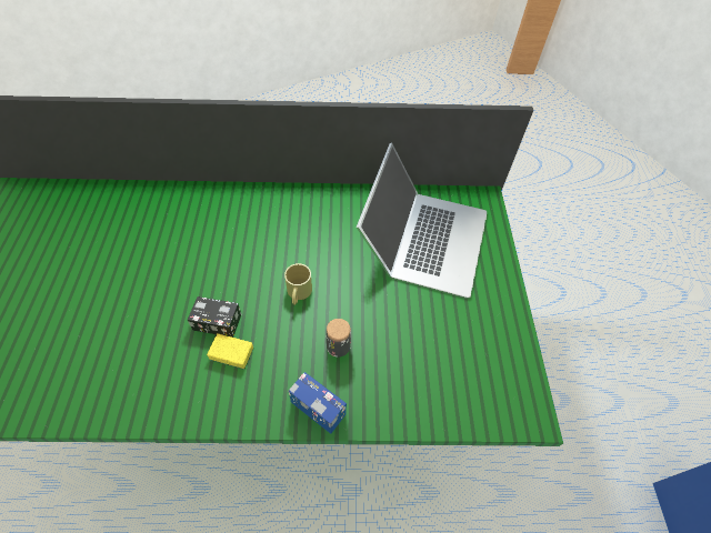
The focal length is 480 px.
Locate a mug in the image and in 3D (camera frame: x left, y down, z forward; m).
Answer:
[298, 278], at (0.167, 0.034, 1.390)

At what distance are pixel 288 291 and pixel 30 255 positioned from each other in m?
0.79

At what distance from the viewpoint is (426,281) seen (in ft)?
4.56

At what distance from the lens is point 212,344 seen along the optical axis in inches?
48.56

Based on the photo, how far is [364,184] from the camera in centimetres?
162.6

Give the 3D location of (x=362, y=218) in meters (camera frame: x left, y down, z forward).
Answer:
(-0.020, -0.130, 1.281)

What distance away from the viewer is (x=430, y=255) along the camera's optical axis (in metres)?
1.44

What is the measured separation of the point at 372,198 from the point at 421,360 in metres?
0.46

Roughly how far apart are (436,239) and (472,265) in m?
0.14

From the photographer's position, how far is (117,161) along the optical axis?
154.2 centimetres

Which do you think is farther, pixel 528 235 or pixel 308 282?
pixel 528 235

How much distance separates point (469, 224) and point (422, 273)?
9.95 inches

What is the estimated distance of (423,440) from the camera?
114.3cm

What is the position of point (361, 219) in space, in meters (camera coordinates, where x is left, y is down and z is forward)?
(-0.017, -0.127, 1.276)

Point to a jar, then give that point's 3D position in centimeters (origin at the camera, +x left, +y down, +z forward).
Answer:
[338, 338], at (4.2, 17.7, 117.6)

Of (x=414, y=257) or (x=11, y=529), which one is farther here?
(x=11, y=529)

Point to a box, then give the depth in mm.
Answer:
(214, 317), 1249 mm

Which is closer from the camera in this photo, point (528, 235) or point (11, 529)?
point (11, 529)

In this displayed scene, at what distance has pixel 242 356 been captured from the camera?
121.6cm

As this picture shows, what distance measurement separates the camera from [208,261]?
1.43 metres
